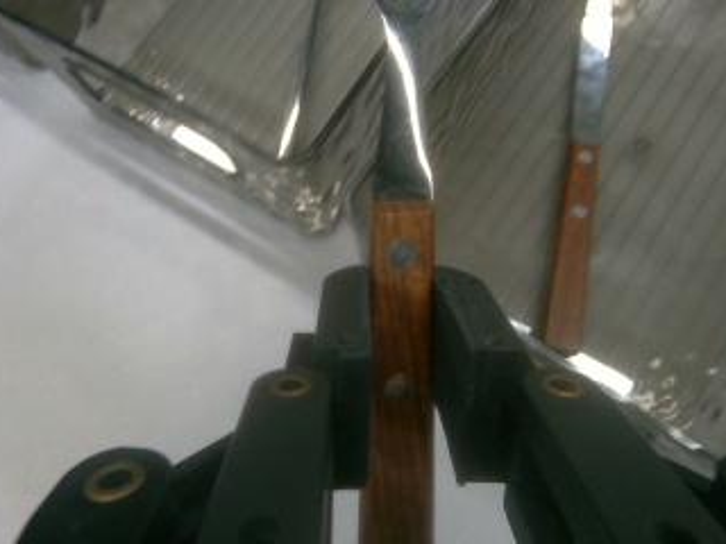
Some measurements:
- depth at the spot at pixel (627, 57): 10 in.
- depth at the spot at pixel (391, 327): 3 in.
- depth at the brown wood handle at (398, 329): 3 in.
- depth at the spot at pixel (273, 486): 2 in.
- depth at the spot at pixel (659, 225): 9 in.
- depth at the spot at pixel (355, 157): 8 in.
